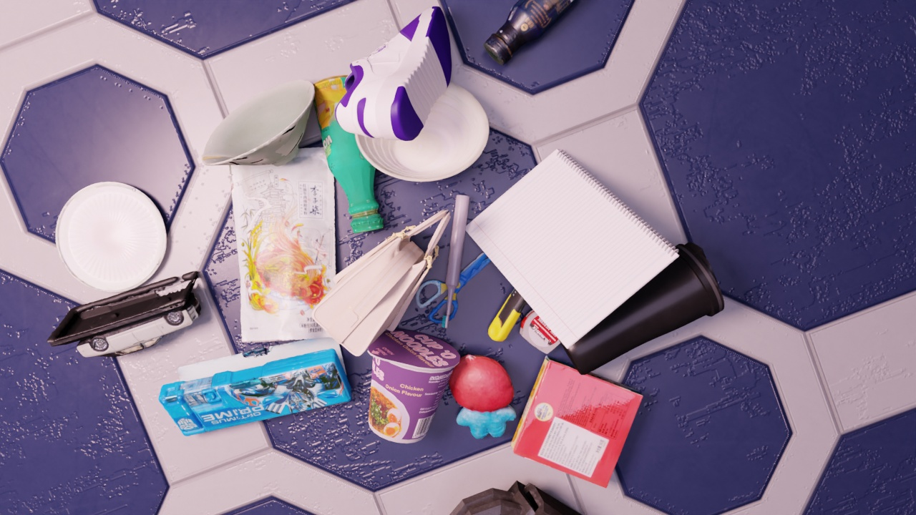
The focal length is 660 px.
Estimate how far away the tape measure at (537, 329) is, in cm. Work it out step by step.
Endpoints: (523, 317), (551, 351)
Physical span ≈ 6.2 cm
Apparent span = √((551 − 523)² + (351 − 317)²) = 44 px
Depth = focal length × physical span / apparent span = 660 × 6.2 / 44 = 93.0 cm
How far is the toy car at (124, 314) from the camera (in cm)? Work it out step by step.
Endpoints: (48, 342), (197, 297)
Physical span ≈ 21.7 cm
Apparent span = √((197 − 48)² + (342 − 297)²) = 156 px
Depth = focal length × physical span / apparent span = 660 × 21.7 / 156 = 91.8 cm
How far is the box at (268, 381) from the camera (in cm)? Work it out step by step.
Endpoints: (162, 406), (343, 367)
Physical span ≈ 26.2 cm
Apparent span = √((343 − 162)² + (406 − 367)²) = 185 px
Depth = focal length × physical span / apparent span = 660 × 26.2 / 185 = 93.5 cm
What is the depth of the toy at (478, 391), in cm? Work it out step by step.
Endpoints: (481, 355), (481, 438)
Physical span ≈ 11.7 cm
Apparent span = 438 − 355 = 83 px
Depth = focal length × physical span / apparent span = 660 × 11.7 / 83 = 93.0 cm
